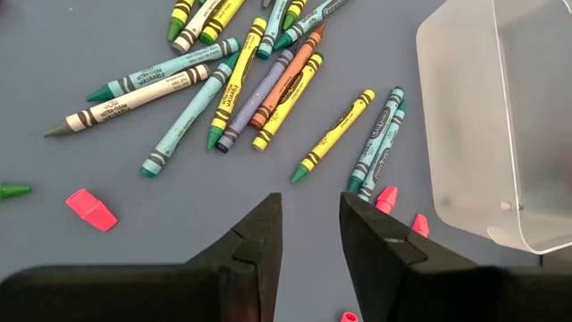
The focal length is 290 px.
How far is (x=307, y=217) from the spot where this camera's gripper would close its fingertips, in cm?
8.9

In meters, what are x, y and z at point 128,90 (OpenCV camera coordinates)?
(-0.087, -0.038, 0.160)

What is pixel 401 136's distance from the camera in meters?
0.23

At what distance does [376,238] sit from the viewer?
74 mm

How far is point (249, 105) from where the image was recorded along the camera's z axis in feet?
0.59

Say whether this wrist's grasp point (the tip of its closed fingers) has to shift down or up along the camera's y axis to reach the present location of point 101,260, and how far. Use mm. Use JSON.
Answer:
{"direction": "down", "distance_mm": 36}

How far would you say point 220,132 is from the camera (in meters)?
0.17

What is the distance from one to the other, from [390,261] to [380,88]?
0.593ft

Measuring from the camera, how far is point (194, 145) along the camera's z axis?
0.17m

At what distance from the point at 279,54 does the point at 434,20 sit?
0.404ft

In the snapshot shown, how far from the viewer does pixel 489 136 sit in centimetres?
18.1

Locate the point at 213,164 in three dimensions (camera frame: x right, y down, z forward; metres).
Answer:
(-0.044, 0.003, 0.178)

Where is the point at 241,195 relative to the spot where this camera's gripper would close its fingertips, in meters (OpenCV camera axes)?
(-0.038, 0.004, 0.073)

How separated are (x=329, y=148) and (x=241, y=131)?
0.06m

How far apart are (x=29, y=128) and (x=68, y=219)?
51 millimetres

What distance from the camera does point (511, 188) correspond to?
0.17 metres

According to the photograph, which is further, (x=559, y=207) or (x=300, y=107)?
(x=559, y=207)

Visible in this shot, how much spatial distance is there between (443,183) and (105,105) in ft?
0.76

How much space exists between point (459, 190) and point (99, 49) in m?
0.25

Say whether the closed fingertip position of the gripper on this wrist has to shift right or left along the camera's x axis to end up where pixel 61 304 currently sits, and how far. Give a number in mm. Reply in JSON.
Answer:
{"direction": "left", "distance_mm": 38}

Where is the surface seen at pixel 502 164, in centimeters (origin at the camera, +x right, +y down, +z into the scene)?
(13.1, 0.3, 17.4)

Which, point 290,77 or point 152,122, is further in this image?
point 290,77

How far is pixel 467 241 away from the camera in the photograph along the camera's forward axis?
0.796ft

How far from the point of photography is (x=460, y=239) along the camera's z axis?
24.0 cm

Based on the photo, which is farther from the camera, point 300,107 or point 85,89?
point 300,107

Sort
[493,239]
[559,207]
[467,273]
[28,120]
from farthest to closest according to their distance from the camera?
[559,207] > [493,239] > [28,120] > [467,273]

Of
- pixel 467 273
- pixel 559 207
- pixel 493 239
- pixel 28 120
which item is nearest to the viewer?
pixel 467 273
